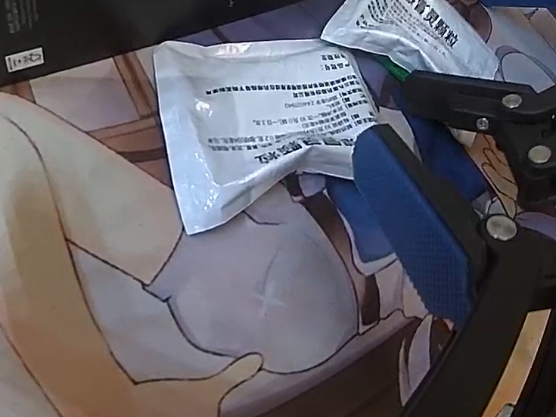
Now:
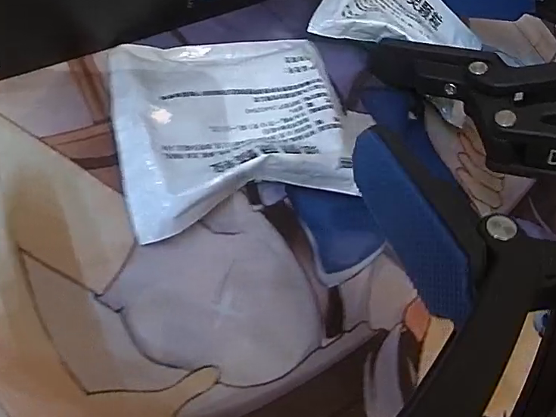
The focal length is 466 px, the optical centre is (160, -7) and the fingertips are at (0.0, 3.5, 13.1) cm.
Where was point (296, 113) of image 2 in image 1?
[334, 107]
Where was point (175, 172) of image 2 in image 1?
[221, 163]
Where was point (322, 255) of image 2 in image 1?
[359, 245]
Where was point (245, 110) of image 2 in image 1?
[285, 105]
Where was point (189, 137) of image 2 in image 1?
[234, 130]
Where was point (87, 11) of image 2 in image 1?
[133, 8]
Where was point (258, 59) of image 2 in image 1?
[296, 56]
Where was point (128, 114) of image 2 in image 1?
[175, 108]
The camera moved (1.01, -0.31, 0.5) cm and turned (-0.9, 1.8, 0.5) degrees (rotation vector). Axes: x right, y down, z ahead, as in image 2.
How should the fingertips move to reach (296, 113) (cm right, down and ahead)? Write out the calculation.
Same point in image 1: (334, 107)
Lens distortion: too large to triangulate
Estimated depth ≈ 14.7 cm
Right of the camera ≈ 4.5 cm
Down from the camera ≈ 4.0 cm
Offset = (right, down, depth) - fingertips = (4.5, 4.0, 14.7) - (0.0, 3.5, 13.1) = (4.5, 0.5, 1.6) cm
If I closed now, would that point be between the fingertips? maybe
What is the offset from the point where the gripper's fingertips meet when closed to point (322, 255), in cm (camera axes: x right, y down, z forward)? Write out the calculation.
Same point in image 1: (359, 245)
Lens distortion: too large to triangulate
Estimated depth ≈ 12.1 cm
Right of the camera ≈ 5.0 cm
Down from the camera ≈ 8.1 cm
Offset = (right, down, depth) - fingertips = (5.0, 8.1, 12.1) - (0.0, 3.5, 13.1) = (5.0, 4.6, -1.0) cm
If I closed now, would that point be between the fingertips? no
